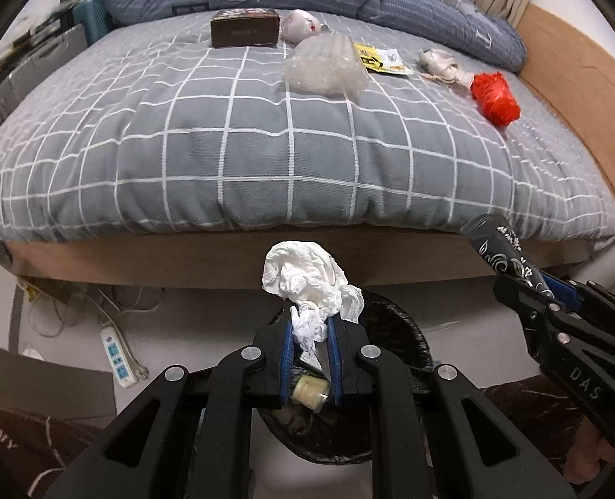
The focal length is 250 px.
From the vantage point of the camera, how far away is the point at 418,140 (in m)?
0.177

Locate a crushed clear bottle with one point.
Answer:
[323, 66]

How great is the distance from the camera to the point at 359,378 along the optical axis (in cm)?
6.8

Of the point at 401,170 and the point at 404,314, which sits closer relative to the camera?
the point at 401,170

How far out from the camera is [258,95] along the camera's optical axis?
0.562 feet

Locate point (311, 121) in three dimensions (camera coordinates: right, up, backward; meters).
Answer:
(0.003, 0.095, -0.167)

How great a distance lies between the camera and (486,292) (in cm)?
70.4

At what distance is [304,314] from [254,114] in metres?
0.146

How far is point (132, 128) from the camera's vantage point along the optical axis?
0.482 ft

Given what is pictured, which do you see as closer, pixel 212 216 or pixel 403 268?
pixel 212 216

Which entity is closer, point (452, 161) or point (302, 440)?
point (452, 161)

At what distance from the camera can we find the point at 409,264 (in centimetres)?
33.1

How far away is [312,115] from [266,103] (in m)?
0.038

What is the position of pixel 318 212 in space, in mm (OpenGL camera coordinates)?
(8, 27, -182)

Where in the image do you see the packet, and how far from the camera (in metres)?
[502,252], 0.122 metres

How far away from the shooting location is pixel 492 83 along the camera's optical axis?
0.725 feet

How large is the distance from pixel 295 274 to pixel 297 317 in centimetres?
1.9

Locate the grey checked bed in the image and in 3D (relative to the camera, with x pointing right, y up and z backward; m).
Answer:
(270,152), at (-0.025, 0.067, -0.160)

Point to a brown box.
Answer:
(244, 28)

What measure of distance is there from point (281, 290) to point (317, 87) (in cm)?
16.3

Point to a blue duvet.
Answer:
(392,2)

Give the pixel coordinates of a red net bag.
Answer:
(495,97)

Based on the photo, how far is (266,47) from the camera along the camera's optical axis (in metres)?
0.246
